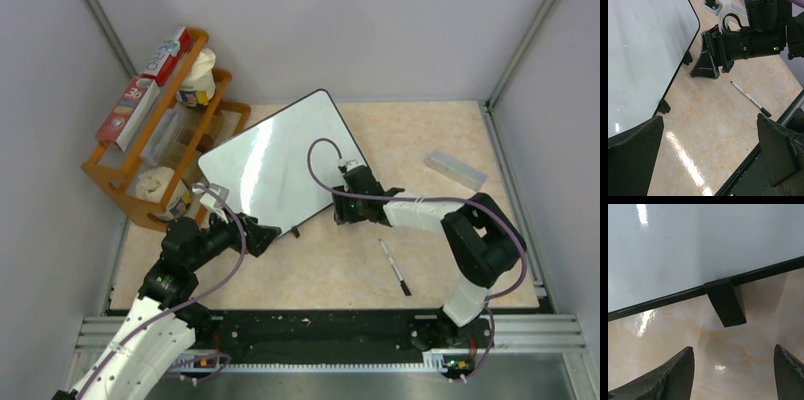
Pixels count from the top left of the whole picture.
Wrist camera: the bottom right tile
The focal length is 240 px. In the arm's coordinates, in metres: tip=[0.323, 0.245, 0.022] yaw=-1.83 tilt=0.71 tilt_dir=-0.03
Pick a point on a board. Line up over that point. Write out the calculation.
Board: at (698, 226)
Spot straight below the gripper: (737, 347)
Offset right in the image ≈ -0.024 m
Offset up in the image ≈ 0.076 m
Image right, in the arm's axes = (cos(yaw), sin(yaw)) = (cos(-1.83), sin(-1.83)) = (-0.256, -0.967)
Image up, in the arm's axes = (-sin(yaw), cos(yaw)) = (0.967, -0.256)
Move = offset right × image right + offset up × image up = -0.024 × (-0.256, -0.967) + 0.076 × (0.967, -0.256) = (0.080, 0.004) m
Goal = tip + move = (0.323, 0.245) + (0.080, 0.004) = (0.403, 0.249) m
Length of the move = √(0.080² + 0.004²) = 0.080 m
Lined up already (within 0.02 m)? 0.080 ≥ 0.02, so no
